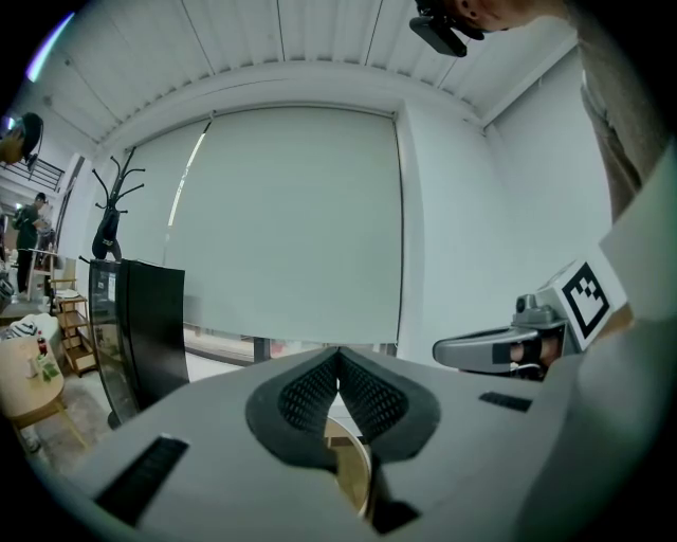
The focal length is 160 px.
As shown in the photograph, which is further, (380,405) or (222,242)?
(222,242)

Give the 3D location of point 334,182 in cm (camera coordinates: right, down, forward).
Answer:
(-2.8, -60.5, 100.8)

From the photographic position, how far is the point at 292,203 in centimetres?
97.1

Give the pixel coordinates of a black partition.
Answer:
[143, 328]

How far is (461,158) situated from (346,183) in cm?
96.9

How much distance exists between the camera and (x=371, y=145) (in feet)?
3.477

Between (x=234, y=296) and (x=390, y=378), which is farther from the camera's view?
(x=234, y=296)

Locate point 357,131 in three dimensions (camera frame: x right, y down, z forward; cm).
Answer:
(14.8, -114.2, 105.8)

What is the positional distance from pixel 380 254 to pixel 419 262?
0.819 feet

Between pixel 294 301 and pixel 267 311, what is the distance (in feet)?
0.611

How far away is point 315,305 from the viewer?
37.15 inches

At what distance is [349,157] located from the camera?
1.033 meters

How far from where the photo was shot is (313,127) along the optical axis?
1027 millimetres

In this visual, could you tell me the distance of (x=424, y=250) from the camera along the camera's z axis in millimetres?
818

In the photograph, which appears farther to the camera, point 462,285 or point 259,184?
point 259,184

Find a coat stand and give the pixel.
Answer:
(111,211)

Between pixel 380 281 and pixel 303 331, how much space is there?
57.5 centimetres

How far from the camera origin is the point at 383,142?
42.27 inches

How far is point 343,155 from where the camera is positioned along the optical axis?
1030mm
